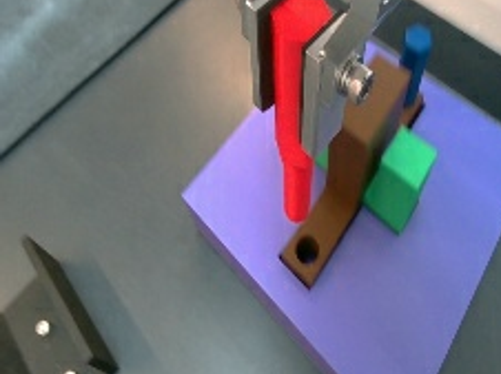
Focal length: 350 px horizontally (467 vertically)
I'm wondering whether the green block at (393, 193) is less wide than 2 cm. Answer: no
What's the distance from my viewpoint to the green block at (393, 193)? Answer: about 26 cm
